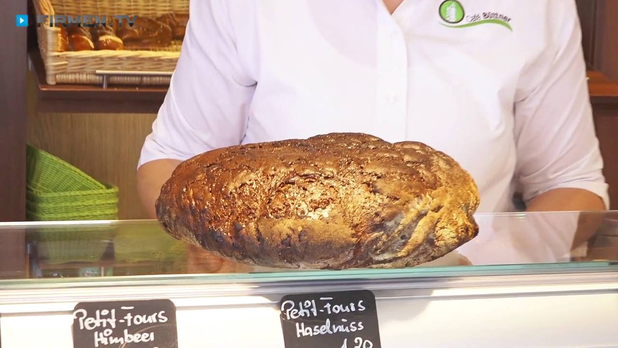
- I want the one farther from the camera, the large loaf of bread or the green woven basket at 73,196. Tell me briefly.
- The green woven basket is further away.
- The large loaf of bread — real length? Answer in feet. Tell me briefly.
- Somewhere around 1.1 ft.
